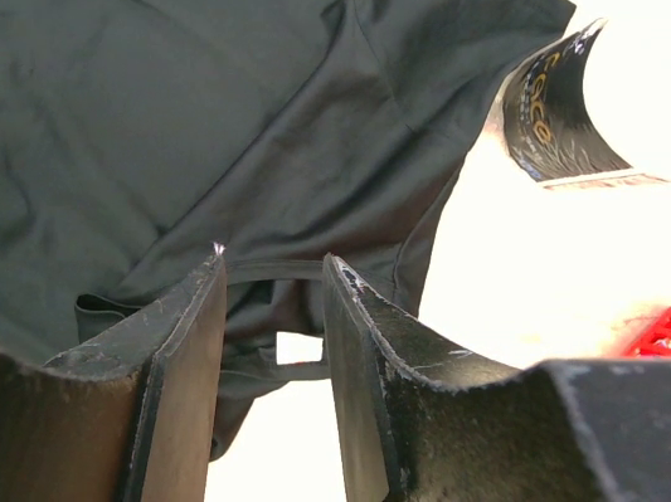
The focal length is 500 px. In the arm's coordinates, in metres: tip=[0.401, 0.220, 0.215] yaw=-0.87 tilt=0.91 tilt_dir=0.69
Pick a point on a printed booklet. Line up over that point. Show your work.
Printed booklet: at (552, 106)
Spot straight below the gripper: (271, 243)
Error right in the picture ~ 0.159 m
Error up in the picture ~ 0.079 m
Picture right, in the arm's axes = (cos(yaw), sin(yaw)) = (cos(-0.87), sin(-0.87)) = (0.645, -0.764)
Picture up, in the arm's axes = (-sin(yaw), cos(yaw)) = (0.764, 0.645)
Move = error right * picture right + error up * picture up = 0.159 * (0.645, -0.764) + 0.079 * (0.764, 0.645) = (0.163, -0.071) m
New position = tip + move = (0.401, 0.220) + (0.163, -0.071) = (0.564, 0.149) m
Length of the move = sqrt(0.163**2 + (-0.071)**2) = 0.178 m
Lined up to begin with (within 0.02 m)? 0.178 >= 0.02, so no
